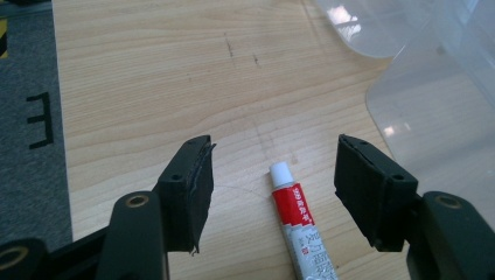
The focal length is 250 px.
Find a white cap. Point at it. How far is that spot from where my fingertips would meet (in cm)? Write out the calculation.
Where the fingertips would meet: pixel (269, 156), depth ≈ 11.4 cm
White cap: pixel (280, 174), depth ≈ 18.2 cm
Ahead = object depth - fingertip depth = 18.2 - 11.4 = 6.8 cm
Right of the fingertips ≈ 1.4 cm
Down from the fingertips ≈ 1.7 cm
Distance = √(ahead² + right² + down²) = √(6.8² + 1.4² + 1.7²) = 7.1 cm
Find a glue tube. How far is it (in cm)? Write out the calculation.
Location: (313, 266)
Opposite edges: (283, 230), (311, 219)
Apparent size = √((311 - 283)² + (230 - 219)²) = 30 px
Actual size ≈ 2.0 cm
Depth = focal length × actual size / apparent size = 250 × 2.0 / 30 = 16.7 cm
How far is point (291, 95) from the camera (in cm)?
22.7
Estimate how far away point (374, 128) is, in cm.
22.1
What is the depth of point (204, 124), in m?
0.21
